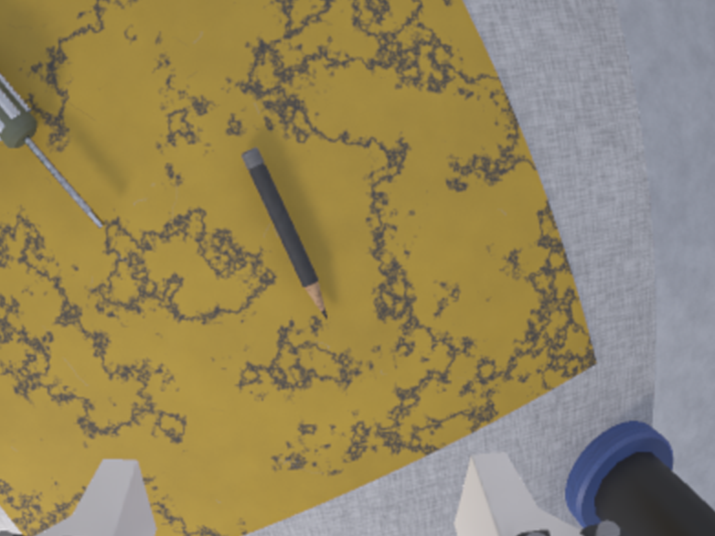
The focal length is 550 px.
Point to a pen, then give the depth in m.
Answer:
(284, 225), 0.284 m

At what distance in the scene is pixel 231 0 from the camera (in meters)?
0.265

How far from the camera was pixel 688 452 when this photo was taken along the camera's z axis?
131.0 cm

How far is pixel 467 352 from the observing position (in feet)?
1.074

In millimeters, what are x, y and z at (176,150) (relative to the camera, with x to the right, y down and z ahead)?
(-94, -63, 276)

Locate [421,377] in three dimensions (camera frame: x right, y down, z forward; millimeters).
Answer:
(39, 65, 326)

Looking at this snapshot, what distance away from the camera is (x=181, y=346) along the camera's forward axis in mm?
298

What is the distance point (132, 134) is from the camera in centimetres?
27.0

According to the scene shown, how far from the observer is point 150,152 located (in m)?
0.274

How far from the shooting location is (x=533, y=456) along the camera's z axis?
35.5 cm

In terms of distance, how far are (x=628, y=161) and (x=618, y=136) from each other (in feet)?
0.057

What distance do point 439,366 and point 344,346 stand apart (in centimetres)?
6.0

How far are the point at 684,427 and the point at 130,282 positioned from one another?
1.489 m

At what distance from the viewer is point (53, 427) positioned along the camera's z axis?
295mm
